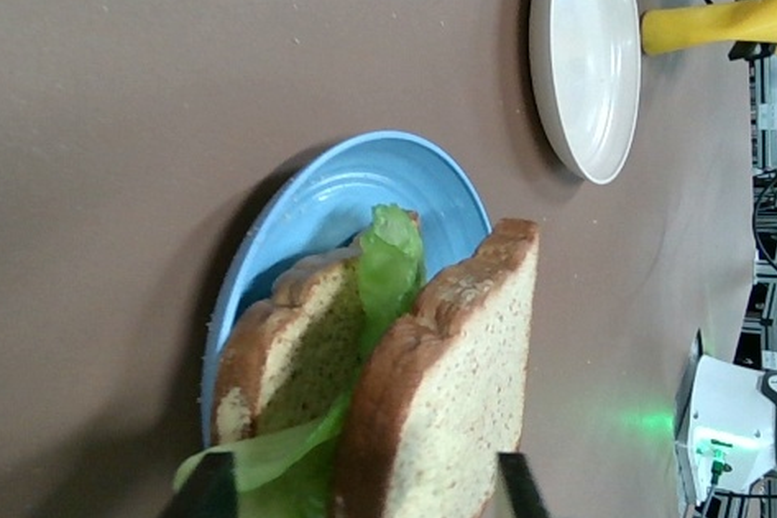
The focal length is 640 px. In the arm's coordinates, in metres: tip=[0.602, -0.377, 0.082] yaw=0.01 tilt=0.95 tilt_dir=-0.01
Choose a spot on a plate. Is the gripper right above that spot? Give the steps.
Plate: at (585, 43)
Going straight down, the gripper lands at: (272, 448)
Offset right in the image ≈ 0.396 m
Offset up in the image ≈ 0.181 m
Image right, in the arm's axes = (cos(yaw), sin(yaw)) = (cos(0.01), sin(0.01)) = (1.000, 0.010)
Image up, in the arm's axes = (-sin(yaw), cos(yaw)) = (-0.010, 1.000)
Move = offset right × image right + offset up × image up = 0.396 × (1.000, 0.010) + 0.181 × (-0.010, 1.000) = (0.394, 0.185) m
Goal = tip + move = (0.602, -0.377) + (0.394, 0.185) = (0.996, -0.192) m
Length of the move = √(0.394² + 0.185²) = 0.435 m
Lined up (within 0.02 m)? 0.435 ≥ 0.02, so no
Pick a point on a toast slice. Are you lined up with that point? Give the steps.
Toast slice: at (439, 397)
Going straight down, the gripper lands at: (272, 448)
Offset right in the image ≈ 0.035 m
Offset up in the image ≈ 0.011 m
Image right, in the arm's axes = (cos(yaw), sin(yaw)) = (cos(0.01), sin(0.01)) = (1.000, 0.010)
Image up, in the arm's axes = (-sin(yaw), cos(yaw)) = (-0.010, 1.000)
Move = offset right × image right + offset up × image up = 0.035 × (1.000, 0.010) + 0.011 × (-0.010, 1.000) = (0.035, 0.011) m
Goal = tip + move = (0.602, -0.377) + (0.035, 0.011) = (0.637, -0.366) m
Length of the move = √(0.035² + 0.011²) = 0.037 m
Lined up (within 0.02 m)? 0.037 ≥ 0.02, so no
